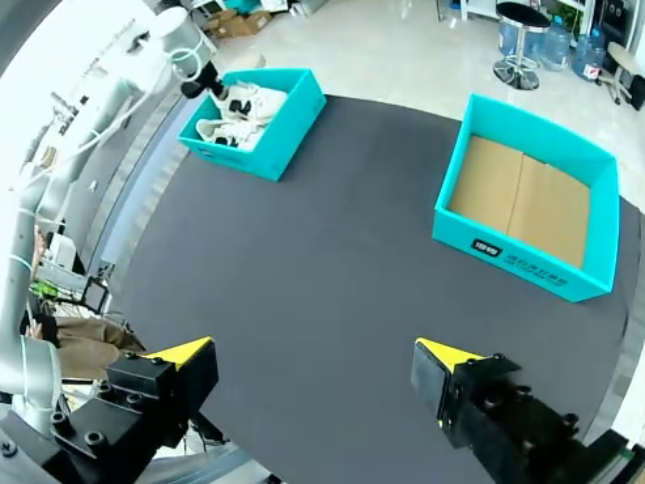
(1) hey which is further back, the spot at pixel (213,305) or the spot at pixel (376,30)
Solution: The spot at pixel (376,30).
(2) hey which is further back, the spot at pixel (224,136) or the spot at pixel (101,305)
Solution: The spot at pixel (101,305).
(3) hey which is further back, the spot at pixel (268,301) or the spot at pixel (213,211)
Solution: The spot at pixel (213,211).
(4) I need to know: is the spot at pixel (295,166) over 30 cm from the camera? (Y/N)
Solution: Y.
(5) For the log: distance between the spot at pixel (213,305) and the spot at pixel (224,136)? Use cm.
Solution: Approx. 48.0 cm.
